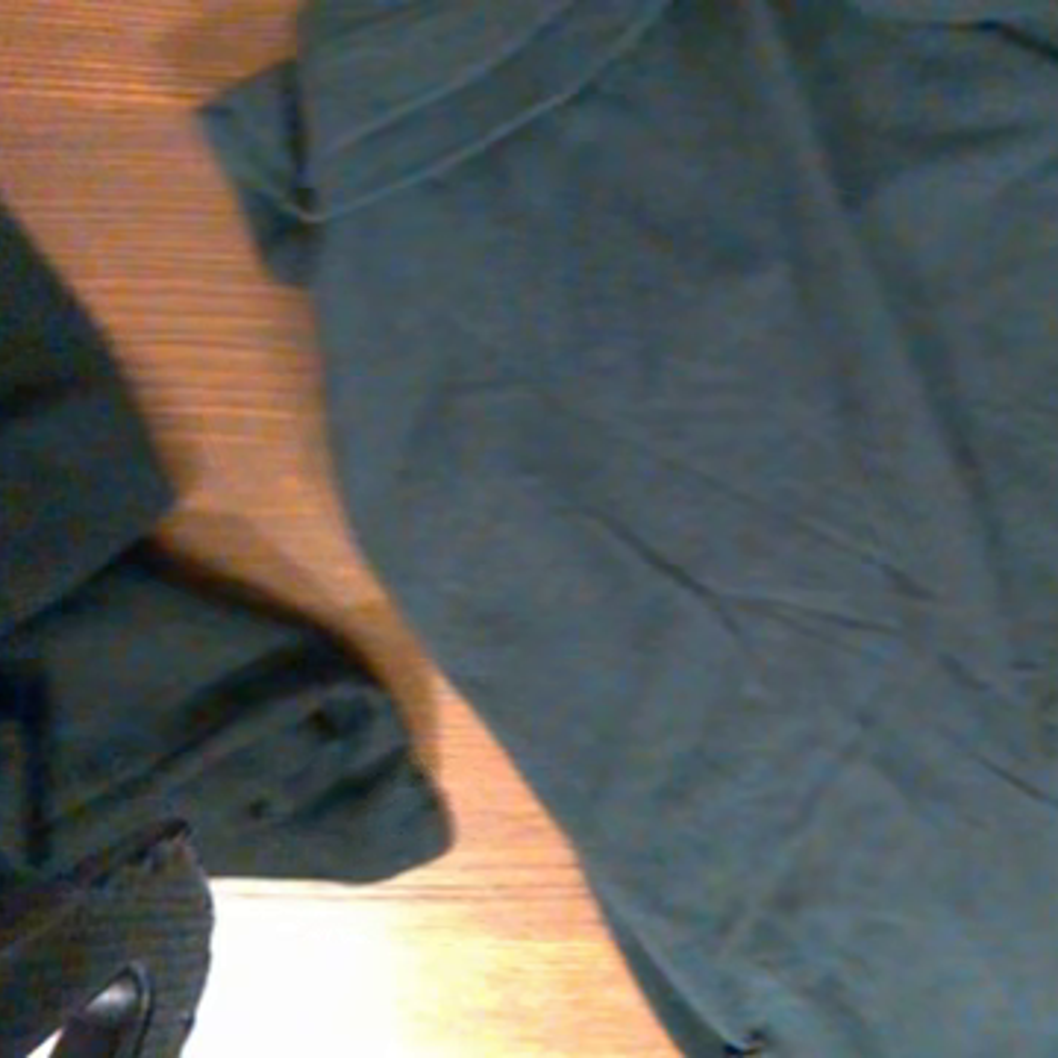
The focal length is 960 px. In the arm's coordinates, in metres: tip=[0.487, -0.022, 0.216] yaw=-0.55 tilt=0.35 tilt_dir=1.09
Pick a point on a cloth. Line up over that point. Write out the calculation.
Cloth: at (10, 686)
Spot straight below the gripper: (689, 559)
Gap right in the image ~ -0.213 m
Gap up in the image ~ -0.040 m
Image right, in the arm's axes = (cos(yaw), sin(yaw)) = (cos(-0.55), sin(-0.55)) = (0.853, -0.523)
Image up, in the arm's axes = (-sin(yaw), cos(yaw)) = (0.523, 0.853)
Move = gap right * image right + gap up * image up = -0.213 * (0.853, -0.523) + (-0.040) * (0.523, 0.853) = (-0.203, 0.077) m
New position = tip + move = (0.487, -0.022) + (-0.203, 0.077) = (0.284, 0.055) m
Length of the move = sqrt((-0.203)**2 + 0.077**2) = 0.217 m
Already lined up (within 0.02 m)? 0.217 >= 0.02, so no
